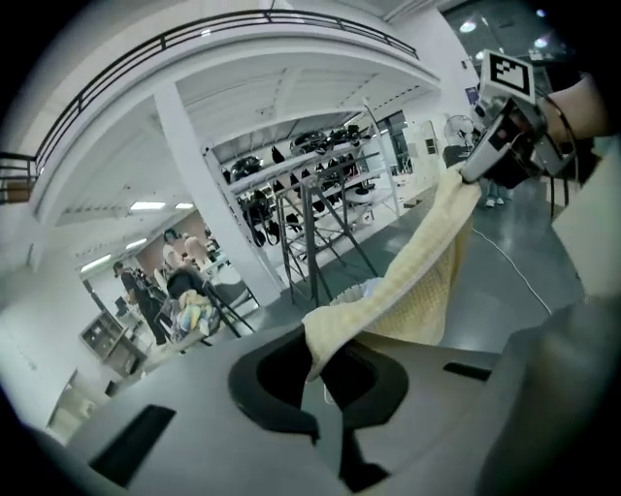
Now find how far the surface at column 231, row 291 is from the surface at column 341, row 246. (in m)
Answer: ~1.55m.
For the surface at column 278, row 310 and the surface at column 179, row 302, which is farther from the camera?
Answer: The surface at column 278, row 310.
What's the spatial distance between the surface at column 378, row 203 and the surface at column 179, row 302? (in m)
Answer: ~2.27m.
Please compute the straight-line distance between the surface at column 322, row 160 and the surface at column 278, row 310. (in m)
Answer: ~1.93m.
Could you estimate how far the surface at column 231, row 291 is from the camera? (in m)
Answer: ~1.29m.
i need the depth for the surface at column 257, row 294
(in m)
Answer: ~1.35m.
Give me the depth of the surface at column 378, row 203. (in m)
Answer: ~1.79m.
